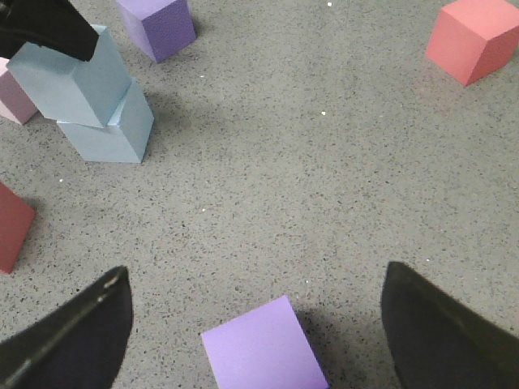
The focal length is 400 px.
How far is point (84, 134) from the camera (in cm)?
37.4
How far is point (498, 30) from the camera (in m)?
0.384
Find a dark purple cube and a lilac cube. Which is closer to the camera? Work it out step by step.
Dark purple cube: pixel (158, 27), depth ≈ 45.0 cm
Lilac cube: pixel (263, 344), depth ≈ 25.1 cm
Compare the depths: 25.1 < 45.0
Closer to the camera: lilac cube
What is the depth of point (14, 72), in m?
0.315
